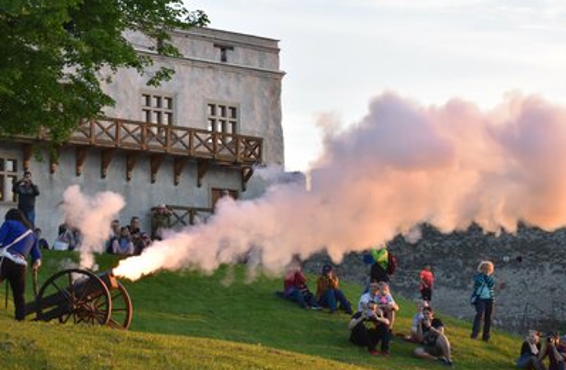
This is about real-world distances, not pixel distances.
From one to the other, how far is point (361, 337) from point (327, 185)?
3.99m

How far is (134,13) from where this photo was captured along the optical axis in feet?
110

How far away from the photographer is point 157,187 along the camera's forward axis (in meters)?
51.0

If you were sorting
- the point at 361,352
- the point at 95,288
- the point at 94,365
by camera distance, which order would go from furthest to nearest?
the point at 361,352 > the point at 95,288 > the point at 94,365

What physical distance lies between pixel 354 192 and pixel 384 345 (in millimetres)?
4313

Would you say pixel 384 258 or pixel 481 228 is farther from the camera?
pixel 481 228

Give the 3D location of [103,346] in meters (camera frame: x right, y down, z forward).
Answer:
(-2.44, 2.19, 19.43)

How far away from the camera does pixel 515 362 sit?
28.8 metres

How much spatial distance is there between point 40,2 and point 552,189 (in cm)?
1276

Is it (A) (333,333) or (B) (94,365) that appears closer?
(B) (94,365)

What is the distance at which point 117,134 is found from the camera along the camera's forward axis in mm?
49426

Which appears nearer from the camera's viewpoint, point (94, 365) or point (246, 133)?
point (94, 365)

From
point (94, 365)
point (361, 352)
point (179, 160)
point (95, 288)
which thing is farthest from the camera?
point (179, 160)

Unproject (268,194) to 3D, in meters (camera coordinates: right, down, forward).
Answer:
(-0.32, 0.20, 30.75)

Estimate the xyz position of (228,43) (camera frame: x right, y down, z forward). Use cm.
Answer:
(-213, -552, 5575)

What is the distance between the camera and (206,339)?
23208 millimetres

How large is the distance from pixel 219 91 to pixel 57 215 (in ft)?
32.2

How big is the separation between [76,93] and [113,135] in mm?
17515

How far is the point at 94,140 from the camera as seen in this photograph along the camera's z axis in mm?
48768

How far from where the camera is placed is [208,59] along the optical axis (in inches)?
2165

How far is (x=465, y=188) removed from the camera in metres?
32.2

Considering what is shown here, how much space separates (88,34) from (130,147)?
63.7 ft

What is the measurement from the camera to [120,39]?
107 ft
